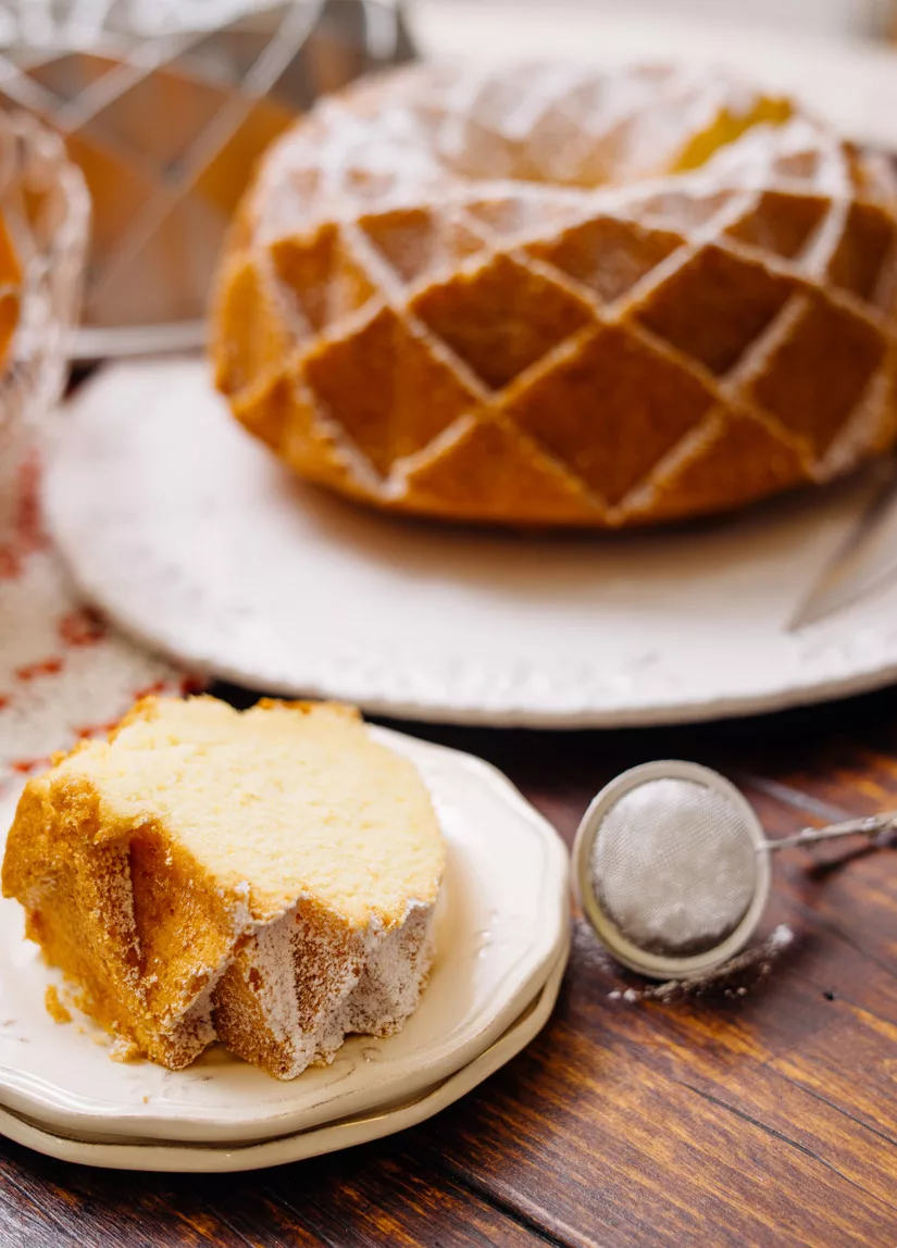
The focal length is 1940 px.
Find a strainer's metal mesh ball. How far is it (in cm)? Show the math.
Location: (671, 869)
Edge pixels: (659, 764), (684, 976)
Apparent size = √((684 - 659)² + (976 - 764)²) = 213 px
Actual size ≈ 5.0 cm
Depth = focal length · actual size / apparent size = 1940 · 5.0 / 213 = 45.5 cm
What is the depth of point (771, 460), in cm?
59.5
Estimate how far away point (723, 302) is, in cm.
58.7
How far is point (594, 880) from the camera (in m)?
0.46
